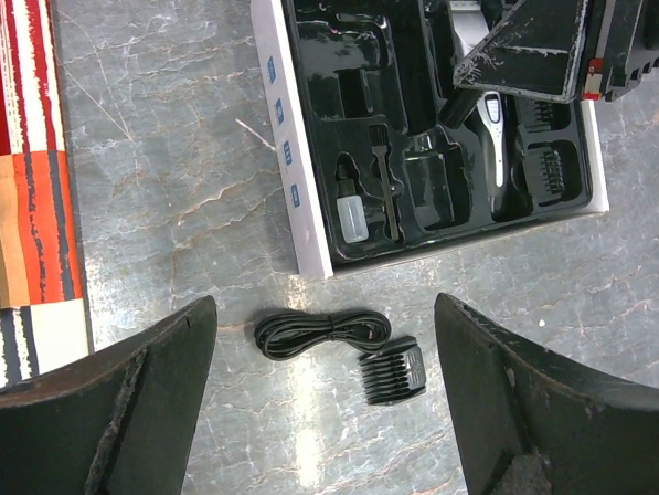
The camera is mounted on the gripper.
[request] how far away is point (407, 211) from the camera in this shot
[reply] 312 mm
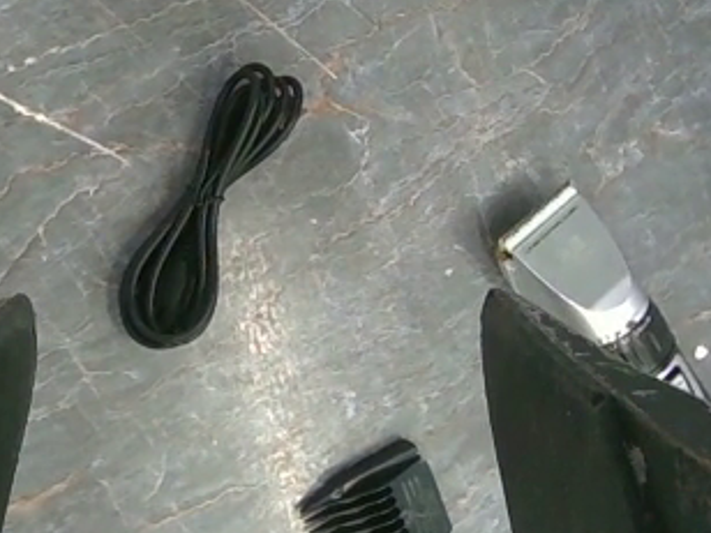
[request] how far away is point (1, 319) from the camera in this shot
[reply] 127 mm
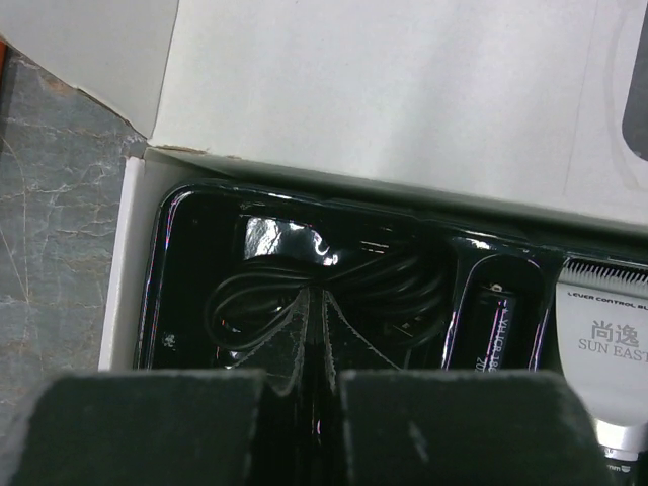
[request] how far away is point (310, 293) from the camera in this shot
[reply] 142 mm
